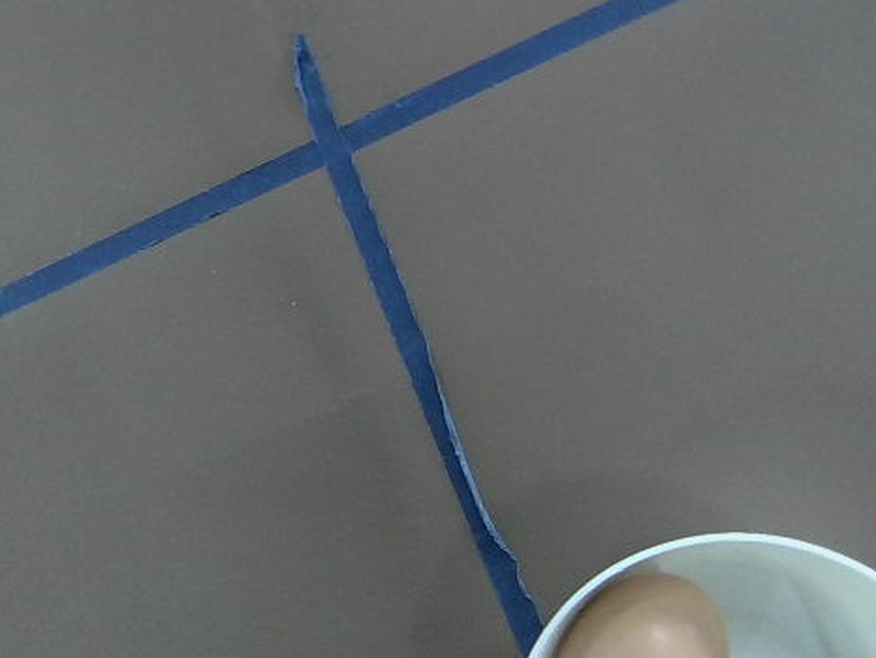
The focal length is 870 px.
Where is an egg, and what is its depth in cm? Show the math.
Position in the image: (645, 645)
Edge pixels: (561, 640), (726, 640)
Apparent size = 726 - 561 = 165 px
Physical size ~ 4.5 cm
Distance from the camera = focal length * physical size / apparent size = 870 * 4.5 / 165 = 23.7 cm
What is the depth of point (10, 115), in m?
0.324
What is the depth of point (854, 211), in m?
0.269
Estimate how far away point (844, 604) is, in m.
0.249
